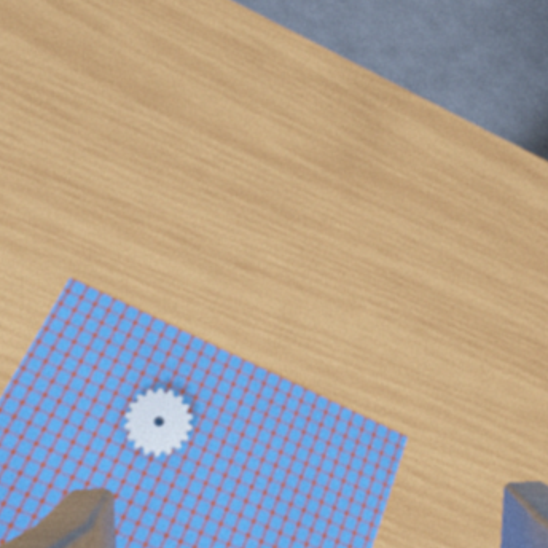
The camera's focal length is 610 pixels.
[request] What is the remaining forward travel for the fingers to reach the gear at pixel (x=153, y=434)?
[reply] Roughly 24.9 cm ahead of the tips.
[request] Give me the in-plane correction for aiming the gripper at the point at (x=391, y=300).
[reply] Roughly 9.0 cm right and 1.7 cm up.
[request] By how much should the gripper move forward to bring its tips level with the point at (x=391, y=300)?
[reply] Approximately 34.3 cm.
